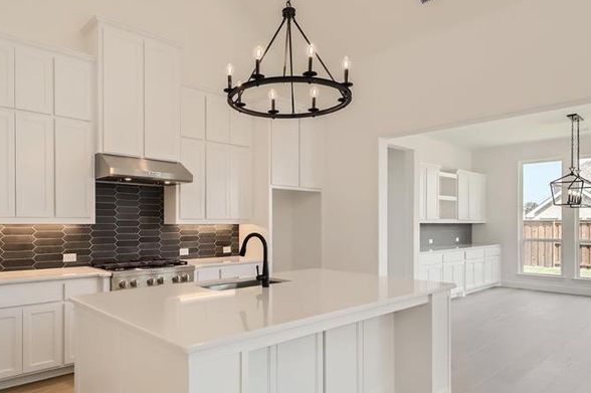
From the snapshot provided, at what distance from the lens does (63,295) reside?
324 centimetres

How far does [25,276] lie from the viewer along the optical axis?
307cm

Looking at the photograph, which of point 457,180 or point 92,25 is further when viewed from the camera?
point 457,180

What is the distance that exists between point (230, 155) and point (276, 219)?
4.64 feet

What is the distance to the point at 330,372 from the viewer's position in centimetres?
240

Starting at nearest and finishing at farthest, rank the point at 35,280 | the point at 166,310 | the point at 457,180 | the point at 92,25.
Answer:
the point at 166,310, the point at 35,280, the point at 92,25, the point at 457,180

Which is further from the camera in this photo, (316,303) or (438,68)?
(438,68)

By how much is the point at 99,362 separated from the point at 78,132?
246cm

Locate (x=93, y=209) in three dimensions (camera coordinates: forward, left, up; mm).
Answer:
(3747, 1903, -130)

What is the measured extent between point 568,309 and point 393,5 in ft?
16.9

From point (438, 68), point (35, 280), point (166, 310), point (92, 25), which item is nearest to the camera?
point (166, 310)

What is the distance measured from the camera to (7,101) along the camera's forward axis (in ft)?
10.8

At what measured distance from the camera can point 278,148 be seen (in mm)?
5094

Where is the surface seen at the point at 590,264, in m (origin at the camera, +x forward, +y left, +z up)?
(7.81, -5.35, -1.28)

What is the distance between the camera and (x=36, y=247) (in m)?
3.63

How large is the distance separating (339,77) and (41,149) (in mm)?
3597

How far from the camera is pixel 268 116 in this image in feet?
9.69

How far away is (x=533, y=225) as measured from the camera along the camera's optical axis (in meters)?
8.52

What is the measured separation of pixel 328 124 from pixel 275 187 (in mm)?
1290

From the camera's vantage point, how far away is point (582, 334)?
492 centimetres

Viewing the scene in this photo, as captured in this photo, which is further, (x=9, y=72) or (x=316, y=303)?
(x=9, y=72)

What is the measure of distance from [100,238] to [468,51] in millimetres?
4176

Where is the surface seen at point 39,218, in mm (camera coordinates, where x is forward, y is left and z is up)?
(3407, 2219, -196)
